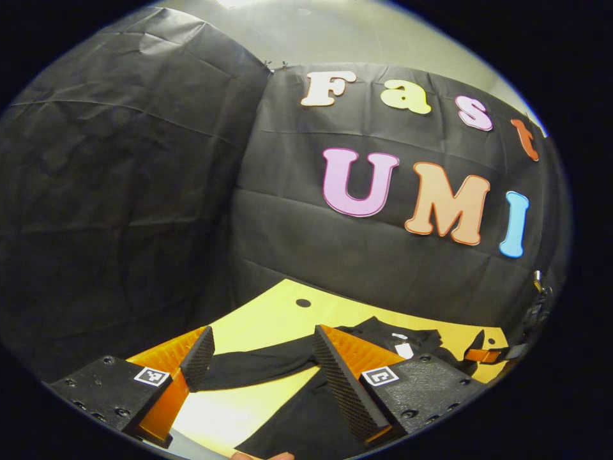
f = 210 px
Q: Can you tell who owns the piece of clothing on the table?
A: No, I can't tell from the photo.
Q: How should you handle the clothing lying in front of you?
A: Grip a layer of the fabric gently and lift it slowly so that it doesn't snag or stretch.
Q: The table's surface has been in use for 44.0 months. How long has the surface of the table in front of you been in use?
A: 44.0 months.
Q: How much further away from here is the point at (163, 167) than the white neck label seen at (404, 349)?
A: ~9.4 cm
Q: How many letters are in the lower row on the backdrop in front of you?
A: Three.
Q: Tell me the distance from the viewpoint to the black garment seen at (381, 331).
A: ~45.4 cm
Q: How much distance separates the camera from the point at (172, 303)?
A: ~59.8 cm
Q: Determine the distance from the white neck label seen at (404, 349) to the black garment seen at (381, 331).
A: ~9.5 cm
